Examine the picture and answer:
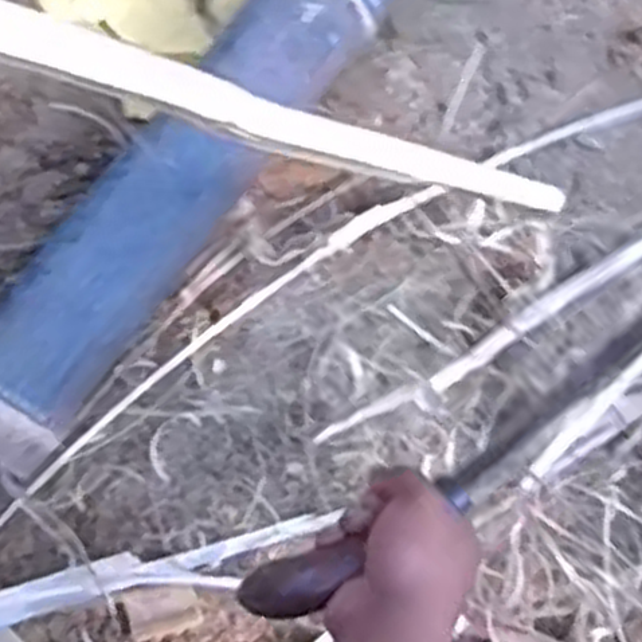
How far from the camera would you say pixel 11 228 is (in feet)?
2.633

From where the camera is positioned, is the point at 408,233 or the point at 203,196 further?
the point at 408,233

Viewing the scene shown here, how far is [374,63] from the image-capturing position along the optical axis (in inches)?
33.56

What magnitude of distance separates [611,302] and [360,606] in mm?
363

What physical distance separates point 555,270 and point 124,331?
329 millimetres

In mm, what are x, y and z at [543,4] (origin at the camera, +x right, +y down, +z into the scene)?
(179, -257, 871)

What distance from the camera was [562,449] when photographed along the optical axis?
30.07 inches

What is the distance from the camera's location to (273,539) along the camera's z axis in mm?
747

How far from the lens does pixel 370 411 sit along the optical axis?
733 millimetres

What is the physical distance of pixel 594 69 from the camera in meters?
0.870

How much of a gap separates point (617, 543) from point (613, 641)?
2.71 inches

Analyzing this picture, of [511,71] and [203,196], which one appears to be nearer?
[203,196]

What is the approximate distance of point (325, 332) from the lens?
0.790 m

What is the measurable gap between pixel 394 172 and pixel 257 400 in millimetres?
208

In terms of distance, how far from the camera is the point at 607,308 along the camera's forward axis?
0.804 metres

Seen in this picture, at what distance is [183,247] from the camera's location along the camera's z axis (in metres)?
0.734

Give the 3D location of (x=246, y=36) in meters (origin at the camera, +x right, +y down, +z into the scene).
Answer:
(-0.055, -0.208, 0.767)

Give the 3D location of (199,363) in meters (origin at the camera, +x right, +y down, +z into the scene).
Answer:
(-0.091, 0.032, 0.776)

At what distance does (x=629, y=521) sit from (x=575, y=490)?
4.7cm

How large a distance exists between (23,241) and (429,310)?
317 millimetres
